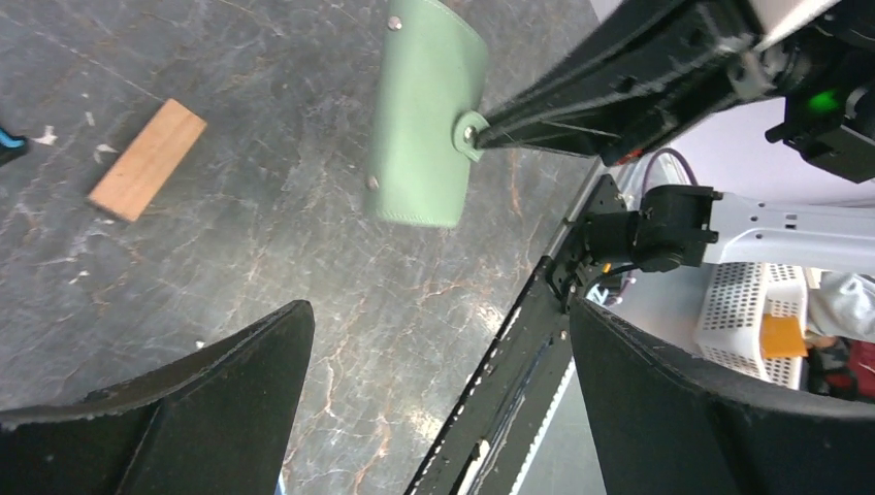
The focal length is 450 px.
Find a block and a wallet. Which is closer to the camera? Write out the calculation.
Block: pixel (147, 158), depth ≈ 25.6 cm
Wallet: pixel (423, 113), depth ≈ 21.0 cm
Depths: 21.0 < 25.6
Answer: wallet
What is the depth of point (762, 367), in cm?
68.9
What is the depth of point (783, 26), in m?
0.183
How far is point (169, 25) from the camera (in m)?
0.279
